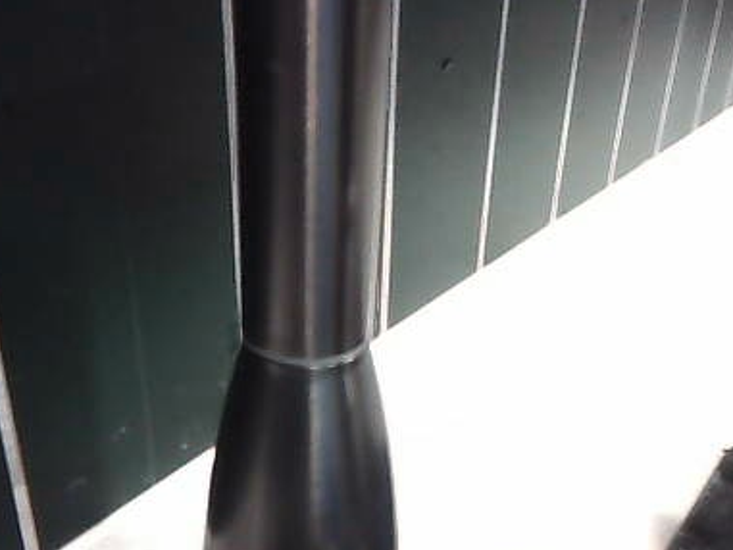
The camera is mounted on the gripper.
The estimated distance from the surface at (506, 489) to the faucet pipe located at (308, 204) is 234 mm.
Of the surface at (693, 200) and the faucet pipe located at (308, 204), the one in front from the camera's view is the faucet pipe located at (308, 204).
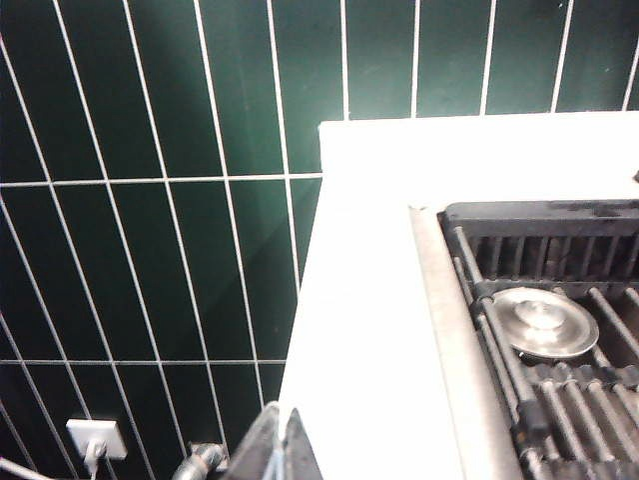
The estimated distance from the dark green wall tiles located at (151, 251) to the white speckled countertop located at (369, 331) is 444 mm.
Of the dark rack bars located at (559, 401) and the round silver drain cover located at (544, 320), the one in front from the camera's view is the dark rack bars.
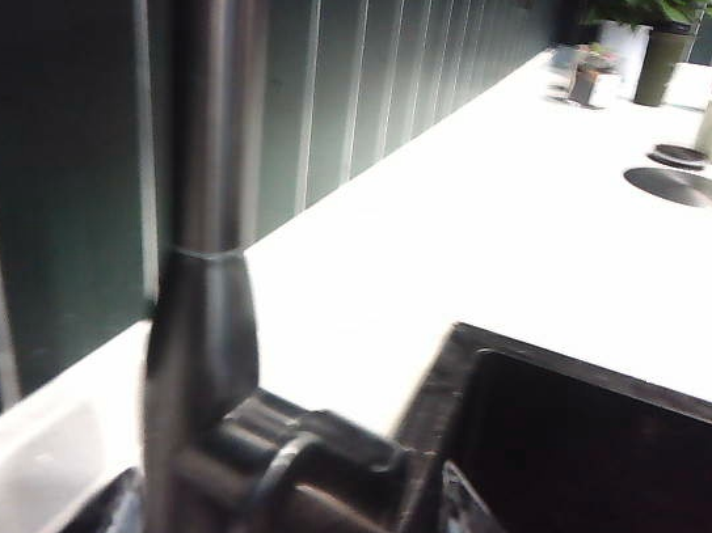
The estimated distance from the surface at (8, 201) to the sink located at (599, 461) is 368 mm.
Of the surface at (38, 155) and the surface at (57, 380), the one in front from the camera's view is the surface at (38, 155).
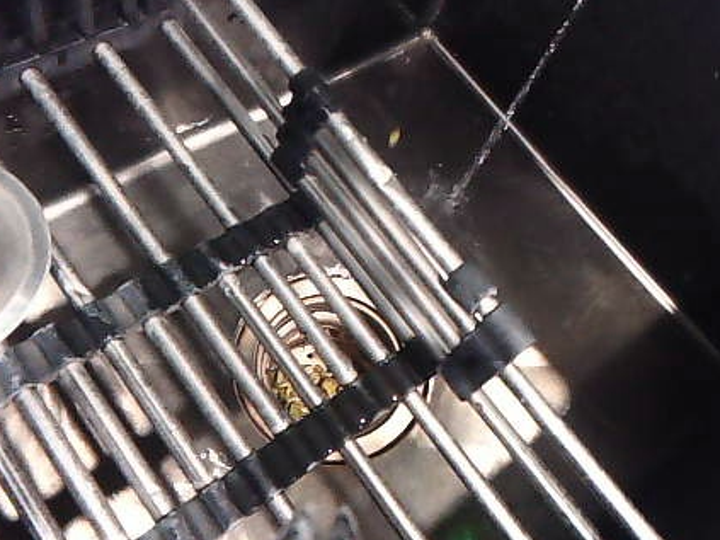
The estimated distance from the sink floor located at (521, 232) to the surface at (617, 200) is 67 mm.
